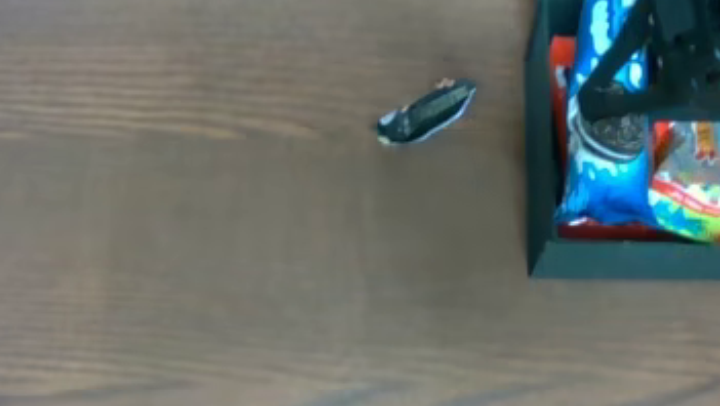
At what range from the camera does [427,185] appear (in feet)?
1.598

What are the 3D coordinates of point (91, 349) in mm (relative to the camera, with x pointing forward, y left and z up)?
(470, 178, -99)

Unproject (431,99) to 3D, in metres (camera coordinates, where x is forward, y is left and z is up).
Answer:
(0.487, -0.054, 0.075)

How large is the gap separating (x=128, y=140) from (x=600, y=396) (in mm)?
387

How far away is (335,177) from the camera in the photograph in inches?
19.56

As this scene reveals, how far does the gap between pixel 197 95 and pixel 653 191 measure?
1.123ft

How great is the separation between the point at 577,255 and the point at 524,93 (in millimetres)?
161

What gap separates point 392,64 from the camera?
1.730 feet

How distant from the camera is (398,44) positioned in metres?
0.534

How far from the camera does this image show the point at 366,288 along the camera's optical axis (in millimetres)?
464

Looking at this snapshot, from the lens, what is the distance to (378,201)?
486mm

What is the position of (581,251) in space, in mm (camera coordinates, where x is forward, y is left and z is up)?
(391, -135, -29)

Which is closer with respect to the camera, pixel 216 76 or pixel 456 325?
pixel 456 325

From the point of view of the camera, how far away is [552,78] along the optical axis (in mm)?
436

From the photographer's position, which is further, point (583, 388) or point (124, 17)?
point (124, 17)

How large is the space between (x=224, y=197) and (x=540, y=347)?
0.249 meters

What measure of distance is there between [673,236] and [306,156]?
264mm

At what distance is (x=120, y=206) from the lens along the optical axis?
0.507 m

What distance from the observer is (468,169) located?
0.488 metres

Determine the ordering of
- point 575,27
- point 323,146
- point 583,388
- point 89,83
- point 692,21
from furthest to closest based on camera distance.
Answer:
point 89,83 → point 323,146 → point 575,27 → point 583,388 → point 692,21

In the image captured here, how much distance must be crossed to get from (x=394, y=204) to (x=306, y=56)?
14.3 cm

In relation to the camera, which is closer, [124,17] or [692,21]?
[692,21]

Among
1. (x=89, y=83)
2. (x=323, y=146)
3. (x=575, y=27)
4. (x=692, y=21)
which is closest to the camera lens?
(x=692, y=21)
